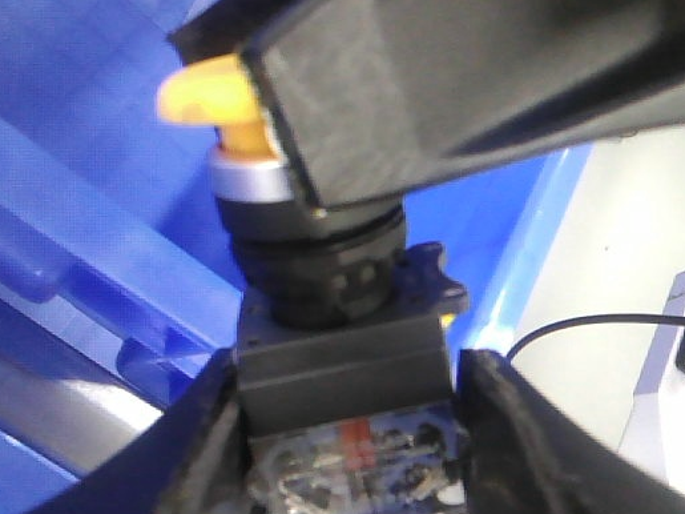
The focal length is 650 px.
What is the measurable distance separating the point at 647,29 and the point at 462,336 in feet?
0.429

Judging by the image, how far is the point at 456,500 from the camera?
110 mm

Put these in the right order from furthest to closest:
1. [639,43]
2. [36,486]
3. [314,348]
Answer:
[36,486] → [314,348] → [639,43]

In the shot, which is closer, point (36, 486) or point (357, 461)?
point (357, 461)

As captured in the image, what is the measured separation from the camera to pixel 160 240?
153 millimetres

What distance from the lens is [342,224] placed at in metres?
0.097

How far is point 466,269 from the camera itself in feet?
0.716

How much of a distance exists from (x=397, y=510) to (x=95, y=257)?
0.084 metres

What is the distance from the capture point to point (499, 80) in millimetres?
73

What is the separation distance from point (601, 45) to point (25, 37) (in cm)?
29.3

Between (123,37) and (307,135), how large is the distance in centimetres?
27.8

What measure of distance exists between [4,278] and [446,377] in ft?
0.388

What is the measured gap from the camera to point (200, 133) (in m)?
0.331

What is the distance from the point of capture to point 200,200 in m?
0.324

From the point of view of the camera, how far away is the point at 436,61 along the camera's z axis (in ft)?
0.237

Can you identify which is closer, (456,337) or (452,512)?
(452,512)

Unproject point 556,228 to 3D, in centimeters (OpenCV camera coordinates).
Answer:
(7.1, -0.9, 21.7)

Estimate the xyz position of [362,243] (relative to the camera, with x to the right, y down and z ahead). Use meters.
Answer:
(0.003, -0.002, 0.098)

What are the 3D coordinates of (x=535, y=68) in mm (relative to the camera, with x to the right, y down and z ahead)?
(21, -21, 72)

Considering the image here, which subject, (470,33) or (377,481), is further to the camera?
(377,481)

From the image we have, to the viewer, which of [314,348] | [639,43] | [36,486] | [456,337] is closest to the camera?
[639,43]

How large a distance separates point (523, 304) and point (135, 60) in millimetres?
225

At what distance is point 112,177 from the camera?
0.305 m
